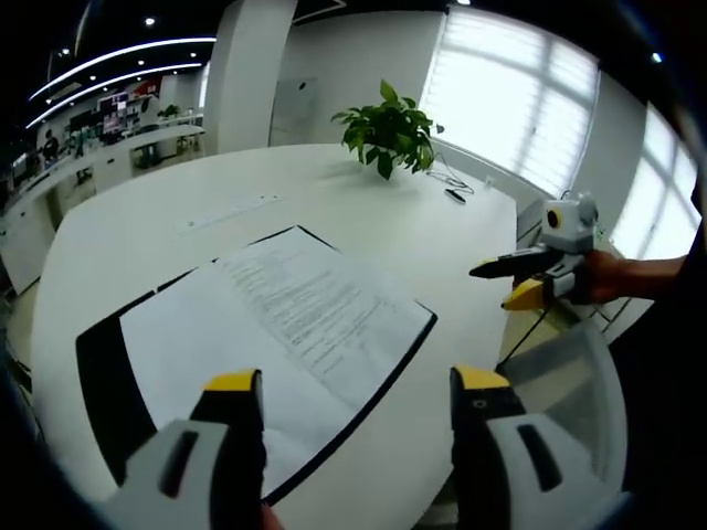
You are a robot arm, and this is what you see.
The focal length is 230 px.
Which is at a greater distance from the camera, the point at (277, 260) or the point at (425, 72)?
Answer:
The point at (425, 72)
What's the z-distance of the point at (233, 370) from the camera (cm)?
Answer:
20.7 cm
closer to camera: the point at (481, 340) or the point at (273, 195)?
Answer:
The point at (481, 340)
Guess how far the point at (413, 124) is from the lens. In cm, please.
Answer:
72.8 cm
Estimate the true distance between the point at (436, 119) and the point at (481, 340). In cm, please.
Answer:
242.3 cm
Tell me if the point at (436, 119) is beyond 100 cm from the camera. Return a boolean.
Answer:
True
